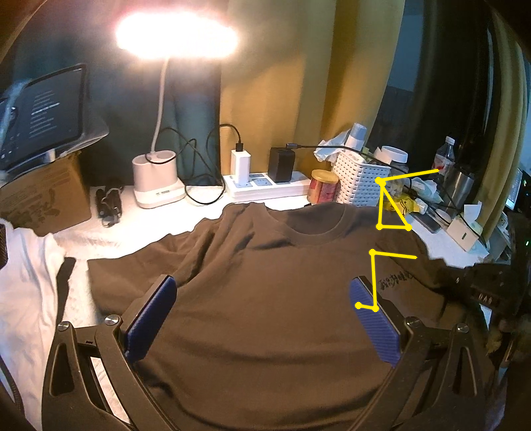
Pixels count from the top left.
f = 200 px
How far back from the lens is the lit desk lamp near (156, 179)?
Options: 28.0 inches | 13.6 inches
13.6 inches
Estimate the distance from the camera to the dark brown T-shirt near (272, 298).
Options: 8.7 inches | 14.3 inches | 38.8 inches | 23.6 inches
8.7 inches
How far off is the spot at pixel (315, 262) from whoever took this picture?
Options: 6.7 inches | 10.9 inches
10.9 inches
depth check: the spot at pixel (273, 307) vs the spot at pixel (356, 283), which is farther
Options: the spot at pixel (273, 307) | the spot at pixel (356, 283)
the spot at pixel (273, 307)
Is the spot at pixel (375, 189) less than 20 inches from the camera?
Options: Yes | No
Yes
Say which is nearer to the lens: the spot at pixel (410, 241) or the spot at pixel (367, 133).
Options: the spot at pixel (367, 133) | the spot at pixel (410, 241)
the spot at pixel (410, 241)
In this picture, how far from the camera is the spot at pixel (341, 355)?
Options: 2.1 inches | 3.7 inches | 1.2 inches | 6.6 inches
6.6 inches
